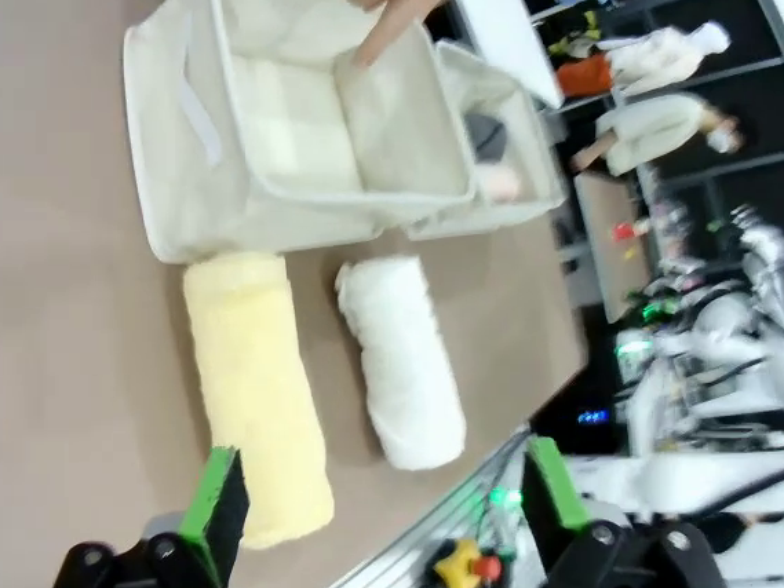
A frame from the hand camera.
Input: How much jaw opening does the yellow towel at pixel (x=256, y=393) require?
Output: 7.7 cm
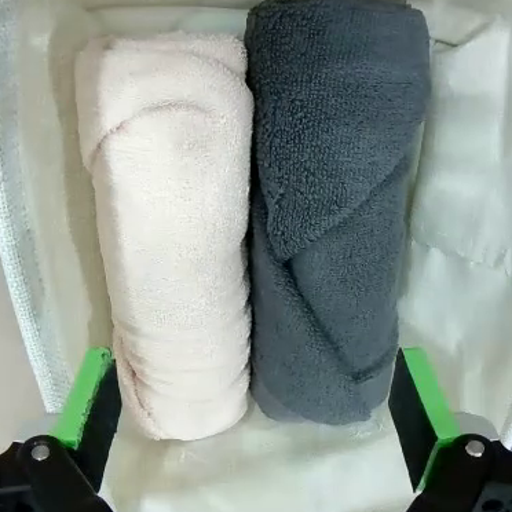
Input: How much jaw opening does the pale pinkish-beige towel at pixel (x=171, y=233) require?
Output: 6.0 cm
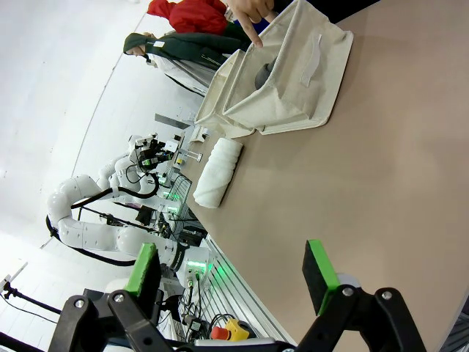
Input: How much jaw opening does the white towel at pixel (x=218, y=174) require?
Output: 8.5 cm
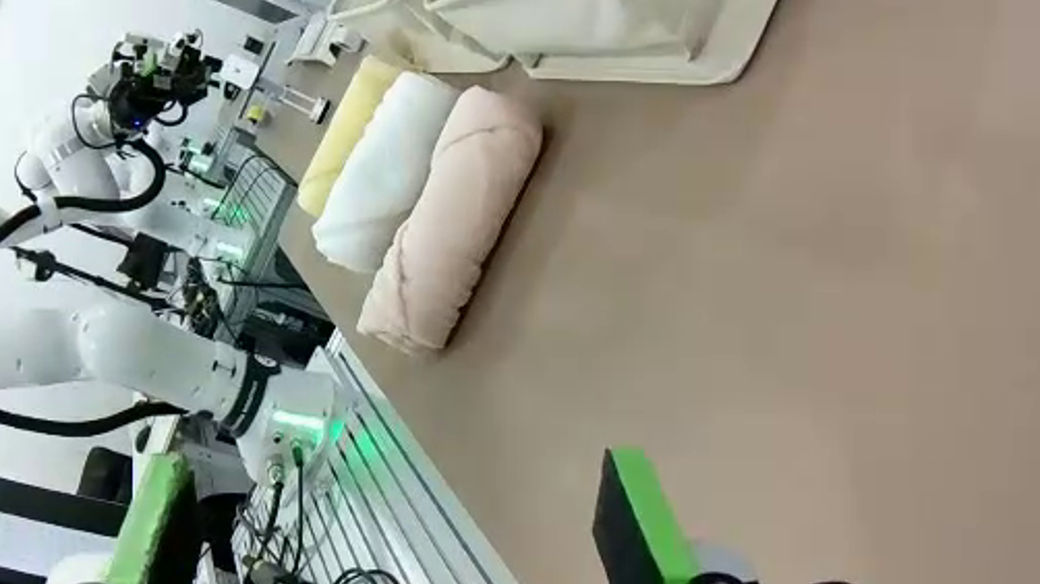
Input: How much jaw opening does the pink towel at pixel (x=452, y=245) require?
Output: 6.9 cm
